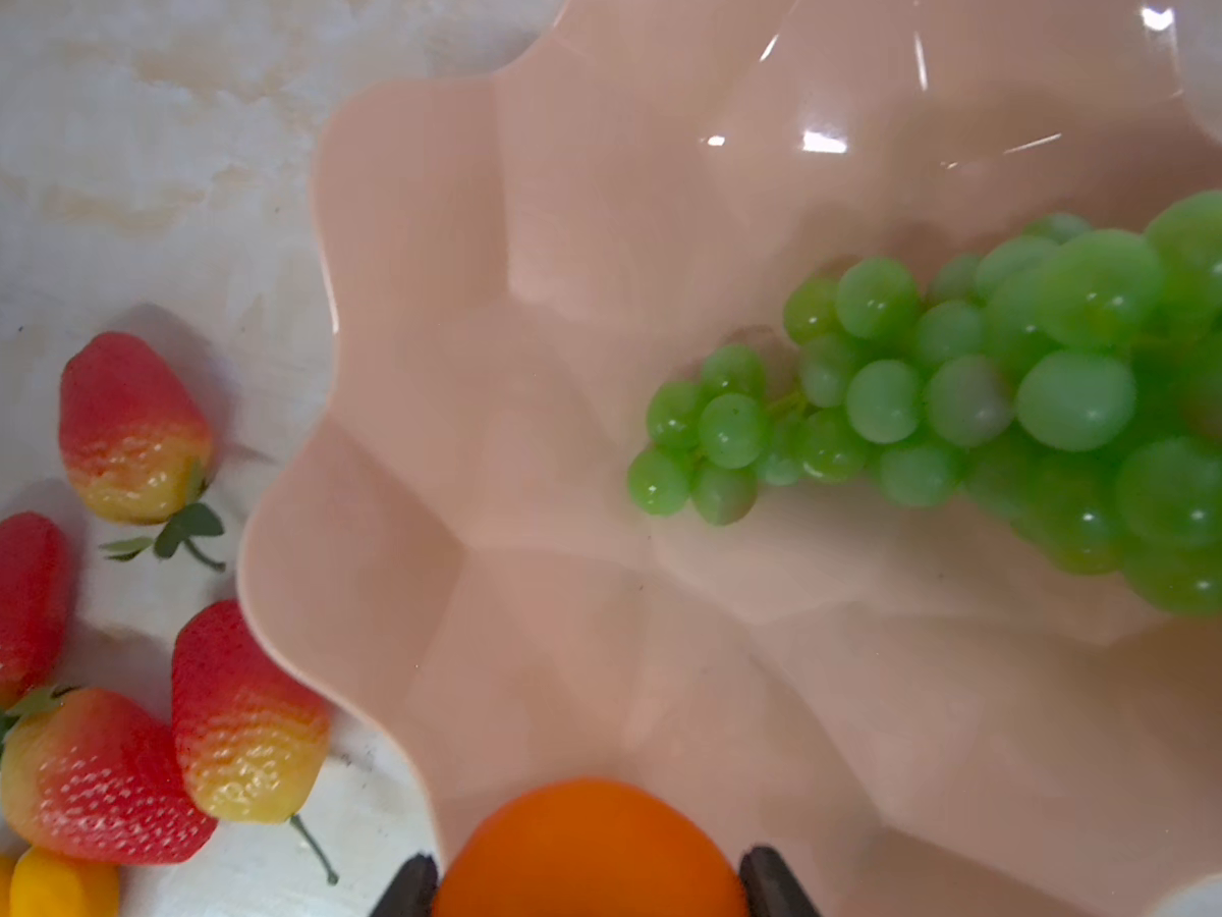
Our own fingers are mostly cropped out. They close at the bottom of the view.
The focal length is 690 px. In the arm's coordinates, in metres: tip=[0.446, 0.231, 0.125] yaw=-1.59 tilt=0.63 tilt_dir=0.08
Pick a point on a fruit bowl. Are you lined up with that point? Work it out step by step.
Fruit bowl: at (1002, 754)
Where the gripper would land if lowered straight down: (600, 898)
Gap right in the image: about 0.096 m
Gap up in the image: about 0.006 m
Image right, in the arm's axes = (cos(yaw), sin(yaw)) = (cos(-1.59), sin(-1.59)) = (-0.019, -1.000)
Image up, in the arm's axes = (-sin(yaw), cos(yaw)) = (1.000, -0.019)
Move = gap right * image right + gap up * image up = 0.096 * (-0.019, -1.000) + 0.006 * (1.000, -0.019) = (0.004, -0.096) m
Target = tip + move = (0.446, 0.231) + (0.004, -0.096) = (0.450, 0.135) m
Distance to move = sqrt(0.004^2 + (-0.096)^2) = 0.096 m
Lined up (within 0.02 m)? 0.096 >= 0.02, so no
